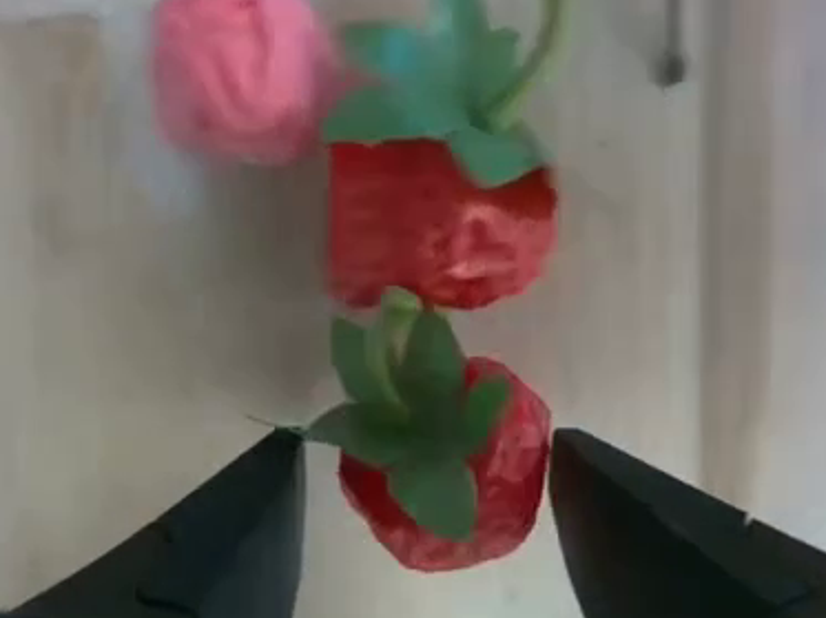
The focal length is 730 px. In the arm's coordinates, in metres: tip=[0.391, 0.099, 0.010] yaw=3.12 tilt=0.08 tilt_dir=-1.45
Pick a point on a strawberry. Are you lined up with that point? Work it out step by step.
Strawberry: at (435, 220)
Spot straight below the gripper: (449, 460)
Error right in the picture ≈ -0.004 m
Error up in the picture ≈ 0.038 m
Picture right, in the arm's axes = (cos(yaw), sin(yaw)) = (cos(3.12), sin(3.12)) = (-1.000, 0.022)
Picture up, in the arm's axes = (-sin(yaw), cos(yaw)) = (-0.022, -1.000)
Move = error right × picture right + error up × picture up = -0.004 × (-1.000, 0.022) + 0.038 × (-0.022, -1.000) = (0.003, -0.038) m
Target = tip + move = (0.391, 0.099) + (0.003, -0.038) = (0.394, 0.061) m
Length of the move = √(0.003² + (-0.038)²) = 0.038 m
Lined up (within 0.02 m)? 0.038 ≥ 0.02, so no
